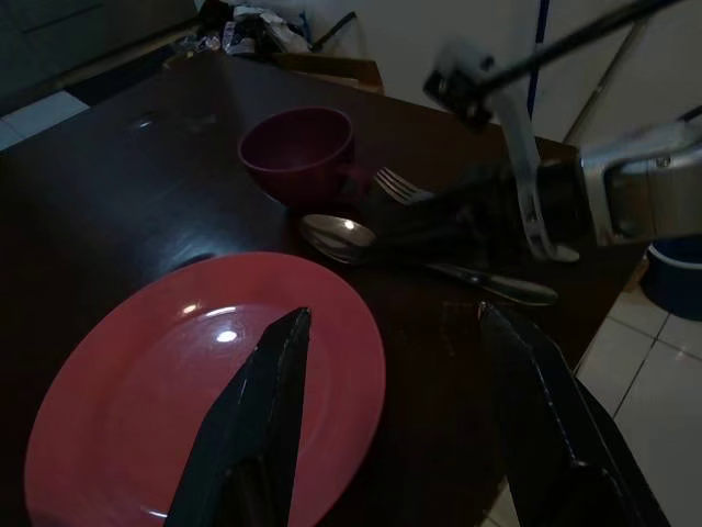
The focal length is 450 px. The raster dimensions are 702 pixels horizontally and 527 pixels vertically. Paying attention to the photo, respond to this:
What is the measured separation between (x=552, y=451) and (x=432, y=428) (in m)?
0.18

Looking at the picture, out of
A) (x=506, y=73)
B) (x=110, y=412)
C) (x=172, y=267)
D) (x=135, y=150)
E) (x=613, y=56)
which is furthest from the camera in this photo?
(x=613, y=56)

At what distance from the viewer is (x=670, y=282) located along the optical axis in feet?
3.21

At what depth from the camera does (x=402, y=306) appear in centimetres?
29.6

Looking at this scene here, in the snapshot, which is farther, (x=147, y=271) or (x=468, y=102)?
(x=147, y=271)

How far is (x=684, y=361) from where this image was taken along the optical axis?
0.93m

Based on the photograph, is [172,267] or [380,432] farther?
[172,267]

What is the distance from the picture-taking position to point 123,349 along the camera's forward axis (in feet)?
0.95

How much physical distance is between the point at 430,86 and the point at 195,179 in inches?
12.39

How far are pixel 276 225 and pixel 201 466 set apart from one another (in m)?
0.33

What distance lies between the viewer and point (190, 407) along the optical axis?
0.26m

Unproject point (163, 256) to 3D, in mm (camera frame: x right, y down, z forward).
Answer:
(-161, -4, 376)

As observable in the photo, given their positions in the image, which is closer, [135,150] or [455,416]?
[455,416]

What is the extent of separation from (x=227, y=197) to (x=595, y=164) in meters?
0.32

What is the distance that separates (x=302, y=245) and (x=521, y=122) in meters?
0.20

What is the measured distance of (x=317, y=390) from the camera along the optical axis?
255mm

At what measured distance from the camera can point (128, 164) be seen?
20.37 inches

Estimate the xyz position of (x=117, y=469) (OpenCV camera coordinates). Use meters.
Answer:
(-0.127, 0.111, 0.237)

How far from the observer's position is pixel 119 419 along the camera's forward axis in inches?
10.22

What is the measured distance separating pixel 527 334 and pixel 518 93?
0.534ft

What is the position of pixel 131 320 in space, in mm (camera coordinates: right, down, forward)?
(-152, 40, 302)

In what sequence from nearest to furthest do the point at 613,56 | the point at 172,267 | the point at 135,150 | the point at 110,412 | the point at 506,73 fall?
the point at 506,73
the point at 110,412
the point at 172,267
the point at 135,150
the point at 613,56

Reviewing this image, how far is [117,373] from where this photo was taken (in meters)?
0.28
